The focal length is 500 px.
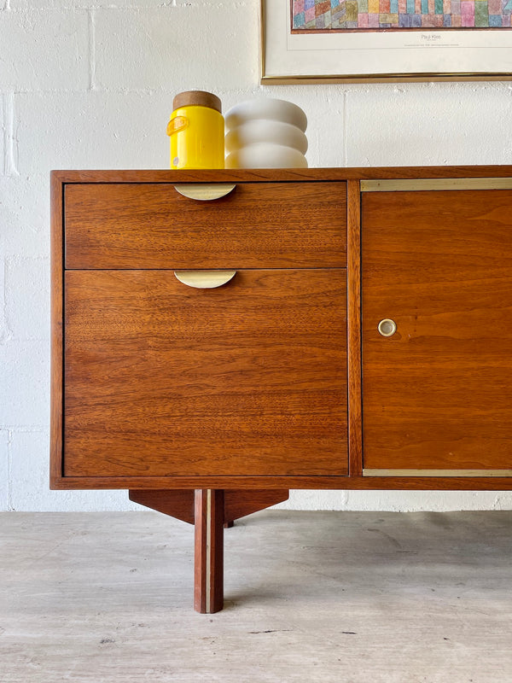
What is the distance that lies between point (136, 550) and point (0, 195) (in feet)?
3.21

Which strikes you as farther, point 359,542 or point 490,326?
point 359,542

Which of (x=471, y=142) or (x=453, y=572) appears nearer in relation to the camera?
(x=453, y=572)

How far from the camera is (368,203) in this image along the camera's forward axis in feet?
2.66

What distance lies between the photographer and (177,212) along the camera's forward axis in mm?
812

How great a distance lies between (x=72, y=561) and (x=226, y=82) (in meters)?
1.21

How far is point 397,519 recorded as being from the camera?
1.27m

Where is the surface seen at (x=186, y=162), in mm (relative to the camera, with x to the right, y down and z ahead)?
(-123, -316, 880)

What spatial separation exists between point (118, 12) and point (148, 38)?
0.11m

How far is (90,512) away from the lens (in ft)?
4.37

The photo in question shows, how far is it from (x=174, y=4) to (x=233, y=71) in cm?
23

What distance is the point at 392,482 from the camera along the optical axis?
31.6 inches

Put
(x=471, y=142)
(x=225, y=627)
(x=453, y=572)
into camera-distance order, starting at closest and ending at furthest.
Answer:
(x=225, y=627) < (x=453, y=572) < (x=471, y=142)

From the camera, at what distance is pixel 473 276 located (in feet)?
2.63

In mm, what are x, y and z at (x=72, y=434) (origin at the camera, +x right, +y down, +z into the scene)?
(-298, 151, 811)

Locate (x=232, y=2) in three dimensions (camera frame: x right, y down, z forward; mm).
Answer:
(-61, -888, 1304)

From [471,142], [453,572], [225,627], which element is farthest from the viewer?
[471,142]

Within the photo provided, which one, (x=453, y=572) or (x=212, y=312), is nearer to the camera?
(x=212, y=312)

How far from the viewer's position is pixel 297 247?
0.81 m

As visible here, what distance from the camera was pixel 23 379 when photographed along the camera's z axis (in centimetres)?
133

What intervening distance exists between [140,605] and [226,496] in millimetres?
228

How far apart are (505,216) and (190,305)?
526 millimetres

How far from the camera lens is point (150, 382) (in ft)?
2.66
